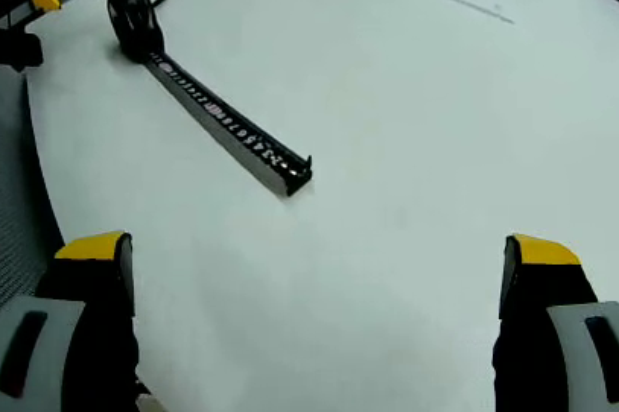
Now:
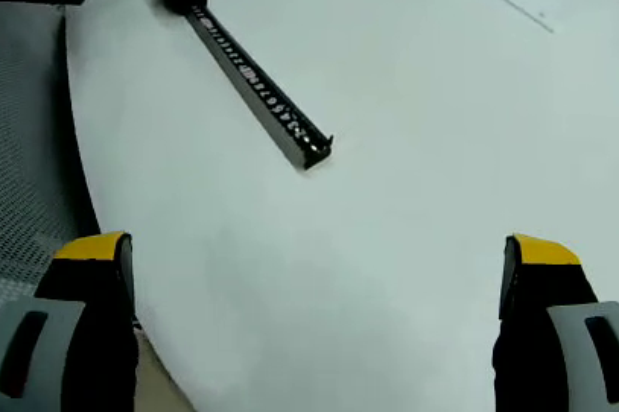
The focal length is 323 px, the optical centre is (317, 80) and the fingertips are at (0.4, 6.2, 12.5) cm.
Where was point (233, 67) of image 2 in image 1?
[198, 106]
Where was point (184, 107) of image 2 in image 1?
[154, 152]
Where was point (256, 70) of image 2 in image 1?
[222, 106]
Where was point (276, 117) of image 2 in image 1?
[249, 149]
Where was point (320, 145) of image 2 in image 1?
[299, 169]
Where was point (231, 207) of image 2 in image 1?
[217, 245]
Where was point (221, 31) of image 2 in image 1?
[181, 73]
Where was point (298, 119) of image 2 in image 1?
[273, 146]
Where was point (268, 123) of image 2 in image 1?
[242, 156]
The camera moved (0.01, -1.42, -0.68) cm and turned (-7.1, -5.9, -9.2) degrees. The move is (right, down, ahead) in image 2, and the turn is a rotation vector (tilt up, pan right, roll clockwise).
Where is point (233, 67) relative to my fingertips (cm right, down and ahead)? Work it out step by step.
In image 1: (198, 106)
Lens distortion: small
Corrected for the turn = (198, 106) rotated by (7.1, 5.9, 9.2) degrees = (235, 50)
Shift in y = 50 − 67 = -17 px
Pixels from centre = 50 − 80 = -30 px
Depth = (focal length × move down − pixels from centre × move ahead) ÷ shift = (323 × (-1.42) − (-30) × (-0.68)) ÷ (-17) = (-458.66 − 20.4) ÷ (-17) = -479.06 ÷ (-17) = 28.2 cm
Right of the camera ≈ -7.6 cm
Down from the camera ≈ -1.2 cm
From the fingertips = (right, down, depth) − fingertips = (-7.6, -1.2, 28.2) − (0.4, 6.2, 12.5) = (-8.0, -7.4, 15.7) cm
Between the fingers? no
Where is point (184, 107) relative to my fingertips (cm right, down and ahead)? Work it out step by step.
In image 1: (154, 152)
Lens distortion: too large to triangulate
Depth ≈ 25.6 cm
Right of the camera ≈ -11.3 cm
Down from the camera ≈ 2.2 cm
From the fingertips = (right, down, depth) − fingertips = (-11.3, 2.2, 25.6) − (0.4, 6.2, 12.5) = (-11.7, -4.0, 13.1) cm
Between the fingers? no
